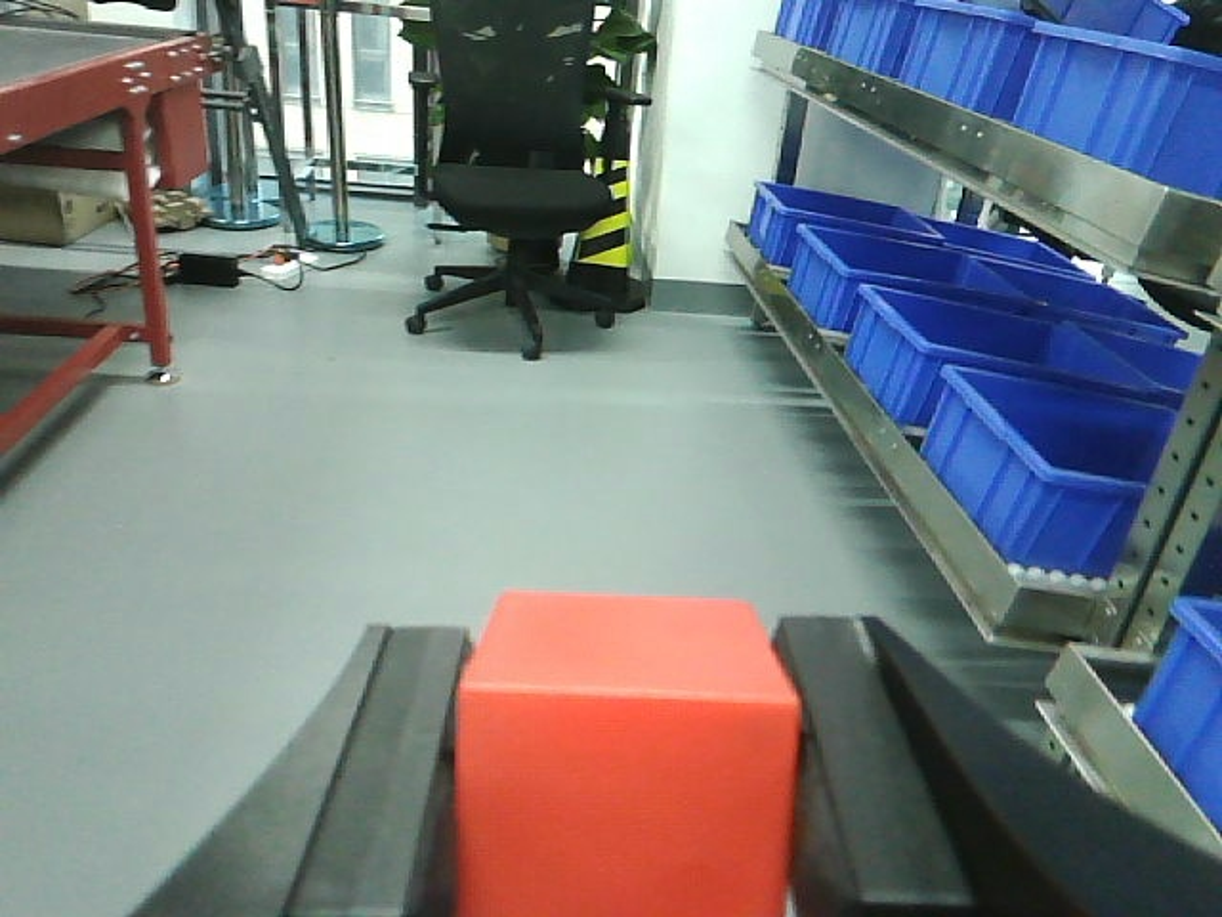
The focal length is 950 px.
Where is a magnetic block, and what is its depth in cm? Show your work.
Pixel: (625, 768)
Edges: (457, 754), (797, 754)
Apparent size = 797 - 457 = 340 px
True size ≈ 3.3 cm
Depth = focal length * true size / apparent size = 950 * 3.3 / 340 = 9.2 cm
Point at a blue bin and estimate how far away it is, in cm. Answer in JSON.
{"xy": [1041, 469], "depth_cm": 129.4}
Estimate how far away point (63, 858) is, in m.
1.207
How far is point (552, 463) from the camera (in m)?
2.196
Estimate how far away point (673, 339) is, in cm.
294.5
